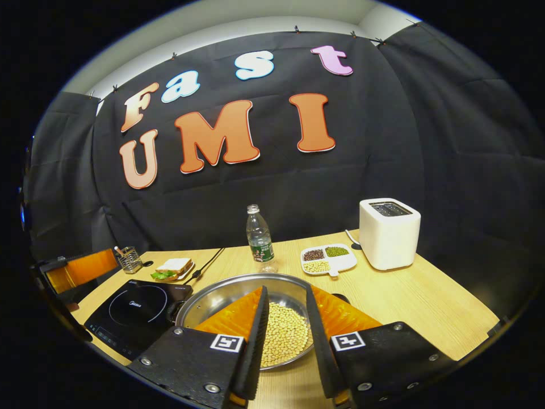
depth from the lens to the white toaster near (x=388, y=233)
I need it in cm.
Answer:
about 34 centimeters
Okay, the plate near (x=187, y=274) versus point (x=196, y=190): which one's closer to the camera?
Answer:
the plate near (x=187, y=274)
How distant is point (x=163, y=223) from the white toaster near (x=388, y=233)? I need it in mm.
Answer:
about 900 millimeters
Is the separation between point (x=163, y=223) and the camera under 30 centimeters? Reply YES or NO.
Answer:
NO
